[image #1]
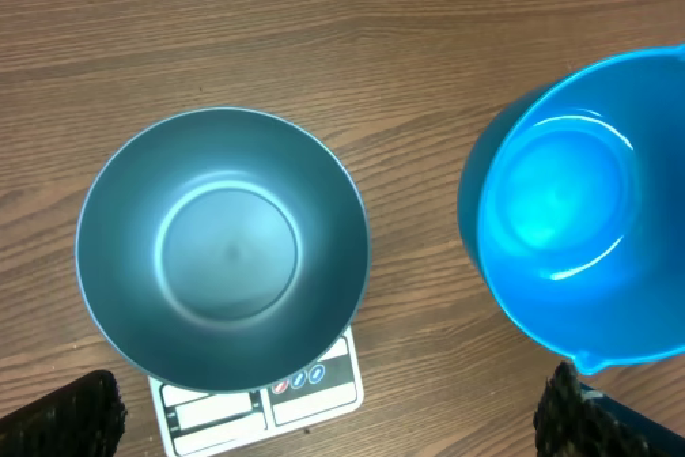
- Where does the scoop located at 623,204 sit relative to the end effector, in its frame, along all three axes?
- You'd move 4.1 inches right, 0.5 inches up and 3.1 inches forward.
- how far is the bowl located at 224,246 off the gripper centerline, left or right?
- Should be 3.2 inches left.
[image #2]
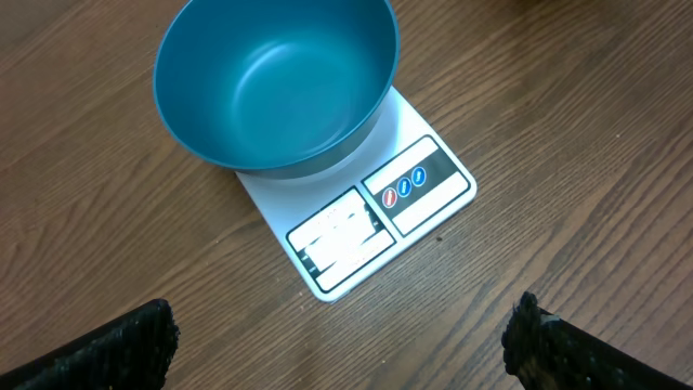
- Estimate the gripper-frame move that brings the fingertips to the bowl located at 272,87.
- Should be 2.5 inches left, 0.9 inches up and 9.3 inches forward.
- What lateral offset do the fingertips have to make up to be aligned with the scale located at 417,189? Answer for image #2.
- 2.2 inches right, more or less.
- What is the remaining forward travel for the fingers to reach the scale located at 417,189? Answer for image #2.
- Something like 7.0 inches.
